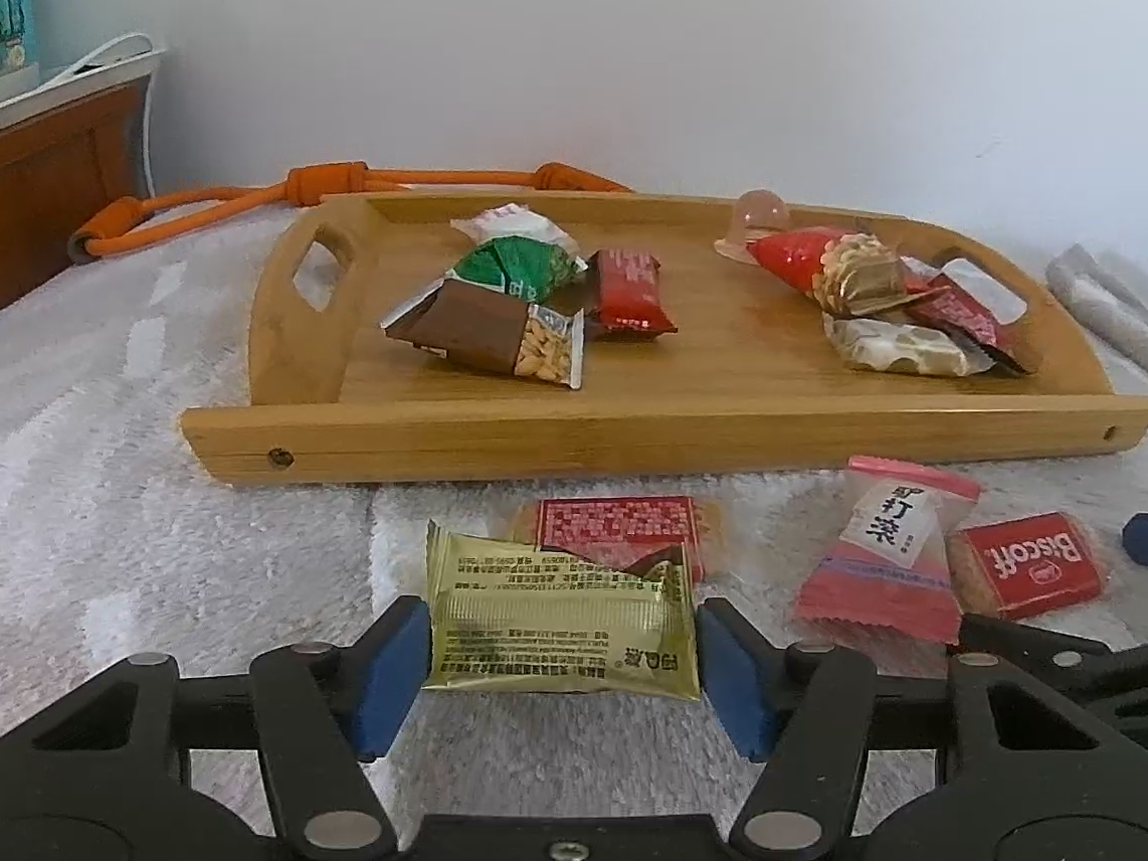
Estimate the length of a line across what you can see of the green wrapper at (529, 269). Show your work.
Physical size ≈ 4.4 cm
Endpoints: (471, 250), (566, 282)
Apparent size = √((566 - 471)² + (282 - 250)²) = 100 px
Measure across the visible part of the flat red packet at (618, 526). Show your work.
Physical size ≈ 5.1 cm
Endpoints: (535, 512), (704, 541)
Apparent size = √((704 - 535)² + (541 - 512)²) = 171 px
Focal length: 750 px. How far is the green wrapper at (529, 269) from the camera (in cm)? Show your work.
Distance from the camera = focal length × physical size / apparent size = 750 × 4.4 / 100 = 33.0 cm
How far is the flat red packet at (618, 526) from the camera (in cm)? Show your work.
Distance from the camera = focal length × physical size / apparent size = 750 × 5.1 / 171 = 22.4 cm
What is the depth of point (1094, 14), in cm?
37.8
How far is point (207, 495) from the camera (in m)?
0.224
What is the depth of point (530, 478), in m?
0.232
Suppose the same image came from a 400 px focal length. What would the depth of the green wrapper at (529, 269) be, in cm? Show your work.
Distance from the camera = focal length × physical size / apparent size = 400 × 4.4 / 100 = 17.6 cm
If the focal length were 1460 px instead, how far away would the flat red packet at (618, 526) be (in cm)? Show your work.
Distance from the camera = focal length × physical size / apparent size = 1460 × 5.1 / 171 = 43.5 cm
